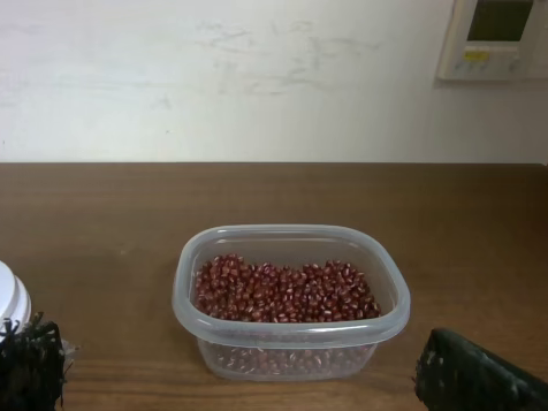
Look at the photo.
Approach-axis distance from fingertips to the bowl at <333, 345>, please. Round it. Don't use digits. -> Ten centimetres
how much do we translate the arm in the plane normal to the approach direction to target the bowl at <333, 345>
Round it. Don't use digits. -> Right: five centimetres; down: ten centimetres
